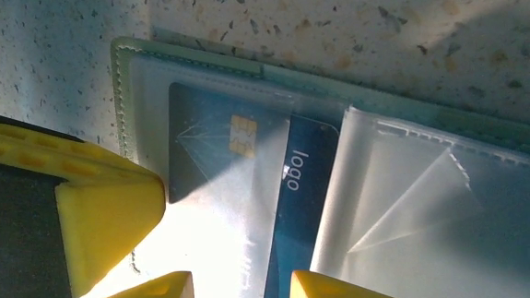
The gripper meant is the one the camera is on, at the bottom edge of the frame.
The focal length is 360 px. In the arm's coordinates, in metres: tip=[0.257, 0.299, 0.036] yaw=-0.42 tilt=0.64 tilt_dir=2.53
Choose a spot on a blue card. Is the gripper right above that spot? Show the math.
Blue card: pixel (294, 234)
Spot straight below the gripper: (281, 250)
Offset right in the image: about 0.003 m
Offset up in the image: about 0.007 m
Image right, in the arm's axes = (cos(yaw), sin(yaw)) = (cos(-0.42), sin(-0.42)) = (0.913, -0.408)
Image up, in the arm's axes = (-sin(yaw), cos(yaw)) = (0.408, 0.913)
Move = offset right * image right + offset up * image up = 0.003 * (0.913, -0.408) + 0.007 * (0.408, 0.913) = (0.006, 0.005) m
New position = tip + move = (0.257, 0.299) + (0.006, 0.005) = (0.263, 0.304) m
Distance to move = sqrt(0.006^2 + 0.005^2) = 0.008 m
Lined up (within 0.02 m)? 0.008 < 0.02, so yes
